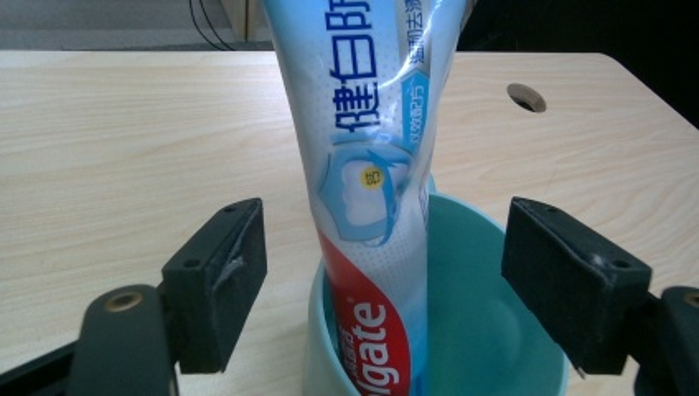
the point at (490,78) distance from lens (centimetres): 41.0
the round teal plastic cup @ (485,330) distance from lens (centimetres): 15.1
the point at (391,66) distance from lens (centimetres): 8.2
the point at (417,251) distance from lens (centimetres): 10.4
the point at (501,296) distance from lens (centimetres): 14.5
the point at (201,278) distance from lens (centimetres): 6.5
